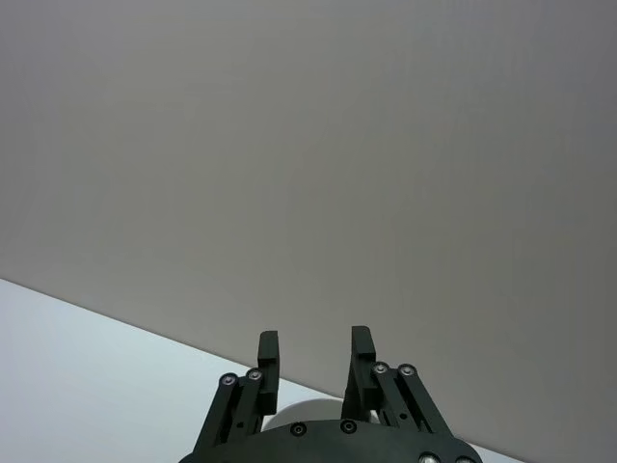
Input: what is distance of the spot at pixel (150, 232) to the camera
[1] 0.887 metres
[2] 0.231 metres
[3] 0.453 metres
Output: 3
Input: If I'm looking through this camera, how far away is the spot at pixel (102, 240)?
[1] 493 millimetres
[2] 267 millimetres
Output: 1
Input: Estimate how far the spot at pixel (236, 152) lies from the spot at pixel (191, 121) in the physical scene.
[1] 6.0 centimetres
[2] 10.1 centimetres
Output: 1
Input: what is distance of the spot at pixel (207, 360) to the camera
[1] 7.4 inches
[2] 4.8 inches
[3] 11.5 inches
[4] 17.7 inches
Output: 4
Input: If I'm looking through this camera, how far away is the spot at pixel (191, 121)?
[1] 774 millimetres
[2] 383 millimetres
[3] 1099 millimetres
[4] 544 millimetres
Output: 2
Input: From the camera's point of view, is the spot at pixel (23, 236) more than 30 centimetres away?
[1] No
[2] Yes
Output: 2
